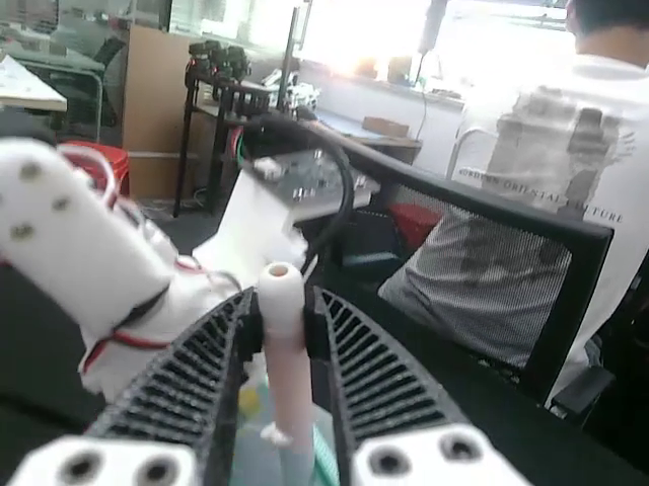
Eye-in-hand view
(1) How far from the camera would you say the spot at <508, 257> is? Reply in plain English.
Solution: The spot at <508, 257> appears at a camera distance of 63.6 cm.
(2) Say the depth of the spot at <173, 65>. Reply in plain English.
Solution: The spot at <173, 65> lies at roughly 214.0 cm from the camera.
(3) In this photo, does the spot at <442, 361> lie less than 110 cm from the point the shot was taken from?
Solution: yes
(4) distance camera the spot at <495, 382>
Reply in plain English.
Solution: Measured from the camera, the spot at <495, 382> is 47.4 cm away.
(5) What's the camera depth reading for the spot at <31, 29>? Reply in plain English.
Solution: The camera depth at the spot at <31, 29> is 213.7 cm.
